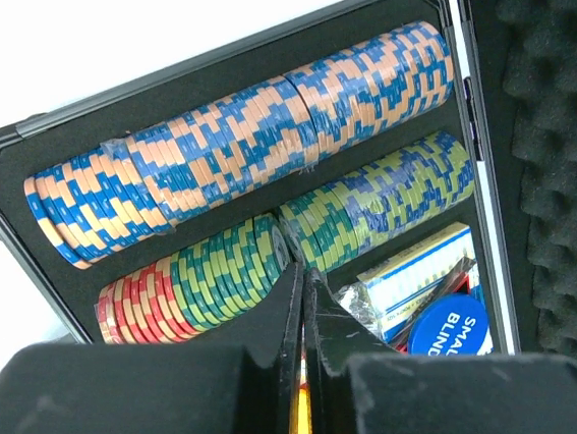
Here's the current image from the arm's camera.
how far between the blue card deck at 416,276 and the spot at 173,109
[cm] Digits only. 14.0
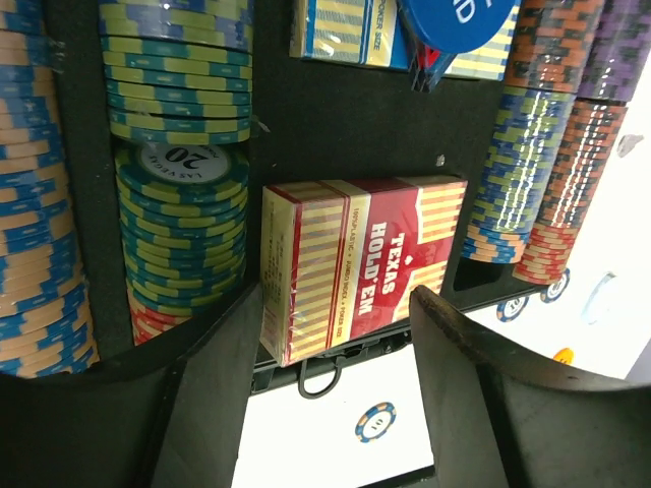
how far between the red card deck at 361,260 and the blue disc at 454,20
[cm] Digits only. 8.6
